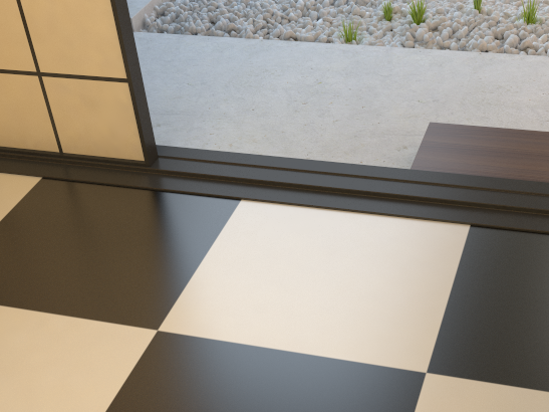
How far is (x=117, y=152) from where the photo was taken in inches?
111

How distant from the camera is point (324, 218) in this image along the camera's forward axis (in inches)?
98.3

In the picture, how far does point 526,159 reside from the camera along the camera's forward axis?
272cm

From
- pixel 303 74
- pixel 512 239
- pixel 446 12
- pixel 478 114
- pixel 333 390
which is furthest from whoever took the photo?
pixel 446 12

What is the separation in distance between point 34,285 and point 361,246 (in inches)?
34.3

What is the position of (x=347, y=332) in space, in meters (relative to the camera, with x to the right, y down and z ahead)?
(0.17, 0.30, 2.08)

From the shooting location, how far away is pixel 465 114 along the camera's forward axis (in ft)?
10.5

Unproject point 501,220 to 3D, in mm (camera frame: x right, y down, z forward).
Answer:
(612, 39, 2400)

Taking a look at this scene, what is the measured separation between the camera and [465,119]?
10.4 ft

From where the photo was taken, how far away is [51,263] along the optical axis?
7.97 ft

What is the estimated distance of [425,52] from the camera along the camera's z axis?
366 cm

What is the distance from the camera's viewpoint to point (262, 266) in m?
2.33

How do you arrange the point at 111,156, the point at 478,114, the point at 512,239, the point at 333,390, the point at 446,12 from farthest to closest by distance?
the point at 446,12 → the point at 478,114 → the point at 111,156 → the point at 512,239 → the point at 333,390

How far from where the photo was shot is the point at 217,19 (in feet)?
13.5

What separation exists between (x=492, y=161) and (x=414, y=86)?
76cm

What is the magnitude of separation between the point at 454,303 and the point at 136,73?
1.15 metres

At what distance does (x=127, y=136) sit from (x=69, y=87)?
214mm

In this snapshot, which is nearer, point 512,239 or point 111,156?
point 512,239

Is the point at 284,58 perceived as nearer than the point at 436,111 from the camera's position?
No

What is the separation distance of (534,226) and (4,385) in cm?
141

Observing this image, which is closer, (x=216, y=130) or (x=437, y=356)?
(x=437, y=356)

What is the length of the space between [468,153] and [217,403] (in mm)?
1274

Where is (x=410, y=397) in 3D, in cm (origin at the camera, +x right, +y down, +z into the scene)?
(30, 41, 188)
